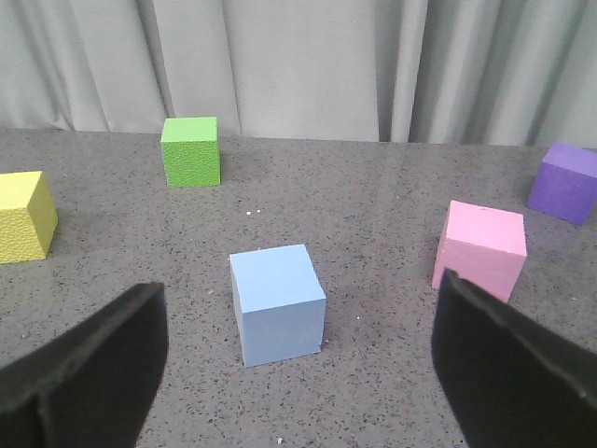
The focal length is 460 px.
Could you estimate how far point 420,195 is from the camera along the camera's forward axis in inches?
21.20

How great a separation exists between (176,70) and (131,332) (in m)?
0.546

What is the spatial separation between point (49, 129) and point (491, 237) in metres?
0.590

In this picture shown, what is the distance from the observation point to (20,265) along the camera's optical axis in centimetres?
42.2

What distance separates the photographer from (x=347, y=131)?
643 mm

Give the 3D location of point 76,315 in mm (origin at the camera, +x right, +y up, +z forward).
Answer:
(-182, -92, 376)

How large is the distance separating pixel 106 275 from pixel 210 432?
0.182 metres

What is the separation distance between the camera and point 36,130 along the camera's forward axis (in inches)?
25.40

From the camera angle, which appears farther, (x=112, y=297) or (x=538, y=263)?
(x=538, y=263)

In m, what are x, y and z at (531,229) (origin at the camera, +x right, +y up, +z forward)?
(0.246, -0.027, 0.490)

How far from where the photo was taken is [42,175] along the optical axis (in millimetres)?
444

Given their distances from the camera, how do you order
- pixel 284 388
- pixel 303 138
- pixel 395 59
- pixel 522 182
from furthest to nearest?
pixel 303 138, pixel 395 59, pixel 522 182, pixel 284 388

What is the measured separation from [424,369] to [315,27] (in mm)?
417

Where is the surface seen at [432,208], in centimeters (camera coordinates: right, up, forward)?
(15.0, -0.6, 51.6)

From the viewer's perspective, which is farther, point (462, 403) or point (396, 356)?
point (396, 356)

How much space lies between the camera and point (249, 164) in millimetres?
585

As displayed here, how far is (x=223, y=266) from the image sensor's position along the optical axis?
0.430 m

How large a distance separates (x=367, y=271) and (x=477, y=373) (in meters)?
0.342

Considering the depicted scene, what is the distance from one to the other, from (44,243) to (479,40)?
0.559m

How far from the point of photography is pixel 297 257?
0.353 meters

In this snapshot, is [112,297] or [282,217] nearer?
[112,297]

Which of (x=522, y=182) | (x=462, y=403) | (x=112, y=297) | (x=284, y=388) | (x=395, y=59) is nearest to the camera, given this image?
(x=462, y=403)

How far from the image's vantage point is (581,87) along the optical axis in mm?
632
